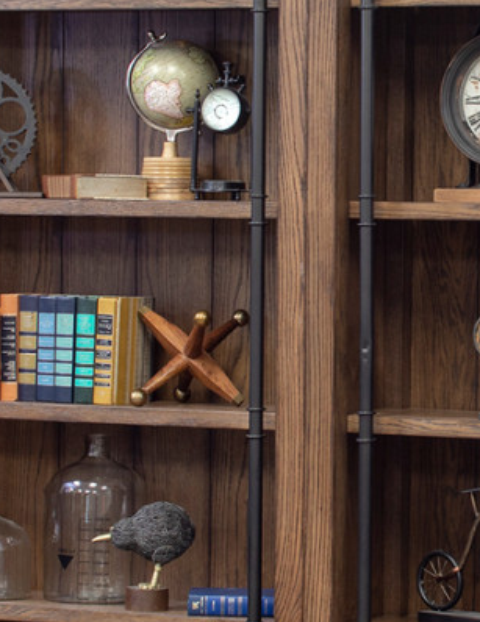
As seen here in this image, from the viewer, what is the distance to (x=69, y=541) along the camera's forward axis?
5.35 meters

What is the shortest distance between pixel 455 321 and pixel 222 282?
21.1 inches

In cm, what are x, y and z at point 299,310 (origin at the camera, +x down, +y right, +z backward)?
(0, 12, -488)

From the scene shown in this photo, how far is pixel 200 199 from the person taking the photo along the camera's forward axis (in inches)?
206

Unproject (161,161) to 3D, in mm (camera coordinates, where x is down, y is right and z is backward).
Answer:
(-314, -164, -5216)

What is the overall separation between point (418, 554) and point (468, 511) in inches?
5.6

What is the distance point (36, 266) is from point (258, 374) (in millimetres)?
808

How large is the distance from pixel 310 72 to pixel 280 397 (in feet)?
2.12

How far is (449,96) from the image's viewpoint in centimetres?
499

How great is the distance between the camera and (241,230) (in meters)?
5.31

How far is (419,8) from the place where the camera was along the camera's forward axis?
5.10 metres

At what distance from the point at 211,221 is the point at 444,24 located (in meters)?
0.66

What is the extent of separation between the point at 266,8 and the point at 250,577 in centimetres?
115

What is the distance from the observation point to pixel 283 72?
491 cm

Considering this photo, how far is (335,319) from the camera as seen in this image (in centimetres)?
486

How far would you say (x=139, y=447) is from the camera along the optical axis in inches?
214

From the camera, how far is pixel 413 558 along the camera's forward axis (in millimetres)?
5158

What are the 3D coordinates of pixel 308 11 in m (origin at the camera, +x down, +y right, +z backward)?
(-0.59, 0.14, -4.89)
